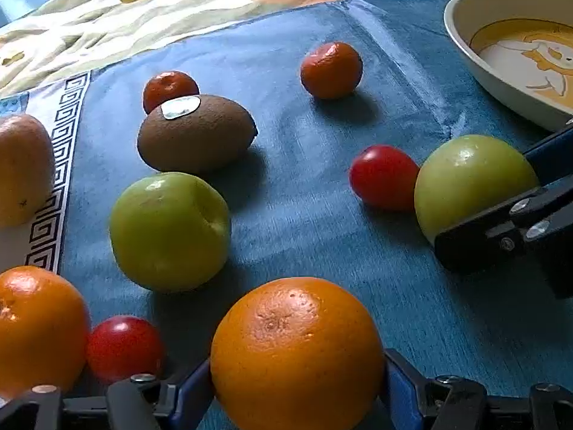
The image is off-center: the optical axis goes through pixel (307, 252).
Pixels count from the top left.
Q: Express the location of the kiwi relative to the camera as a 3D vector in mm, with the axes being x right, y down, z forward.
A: (-53, -64, 224)
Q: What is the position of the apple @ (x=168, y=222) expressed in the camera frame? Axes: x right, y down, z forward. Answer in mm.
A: (-51, -14, 174)
